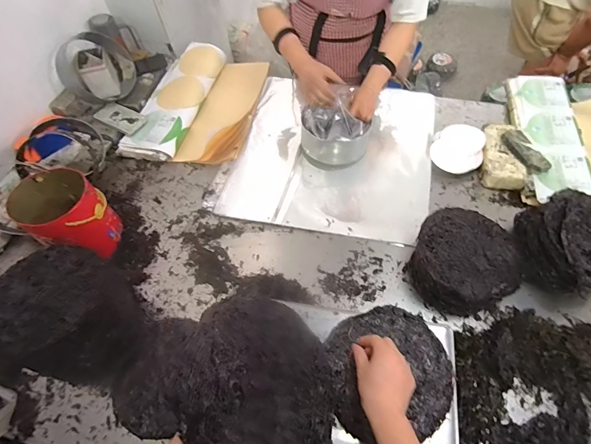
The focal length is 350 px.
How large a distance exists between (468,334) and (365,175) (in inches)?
21.88

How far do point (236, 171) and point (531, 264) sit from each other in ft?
2.557

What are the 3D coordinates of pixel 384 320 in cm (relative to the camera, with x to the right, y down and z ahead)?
(15.2, 16.6, 58.8)

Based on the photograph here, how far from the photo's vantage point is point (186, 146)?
1.102 m

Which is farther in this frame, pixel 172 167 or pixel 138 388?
pixel 172 167

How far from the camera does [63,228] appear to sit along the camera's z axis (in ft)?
2.503

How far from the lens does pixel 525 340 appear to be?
698mm

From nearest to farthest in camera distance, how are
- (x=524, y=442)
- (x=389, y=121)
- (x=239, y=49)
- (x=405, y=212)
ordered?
1. (x=524, y=442)
2. (x=405, y=212)
3. (x=389, y=121)
4. (x=239, y=49)

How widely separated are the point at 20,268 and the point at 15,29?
657mm

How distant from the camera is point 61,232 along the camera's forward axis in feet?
2.523

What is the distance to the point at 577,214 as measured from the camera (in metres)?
0.710

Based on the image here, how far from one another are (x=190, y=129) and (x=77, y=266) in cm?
58.9

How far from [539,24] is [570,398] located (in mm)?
1400

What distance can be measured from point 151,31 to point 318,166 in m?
0.854

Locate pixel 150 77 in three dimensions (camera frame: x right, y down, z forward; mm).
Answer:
(-485, -487, 1220)

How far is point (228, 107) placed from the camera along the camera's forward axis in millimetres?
1182

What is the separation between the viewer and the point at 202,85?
120.5cm

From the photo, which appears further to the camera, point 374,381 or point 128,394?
point 128,394

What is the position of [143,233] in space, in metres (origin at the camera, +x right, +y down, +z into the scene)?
(-0.388, 0.029, 0.931)

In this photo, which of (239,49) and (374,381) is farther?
(239,49)

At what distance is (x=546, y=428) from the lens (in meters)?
0.624

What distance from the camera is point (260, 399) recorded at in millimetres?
379

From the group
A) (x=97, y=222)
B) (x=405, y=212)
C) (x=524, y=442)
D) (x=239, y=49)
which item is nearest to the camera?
(x=524, y=442)
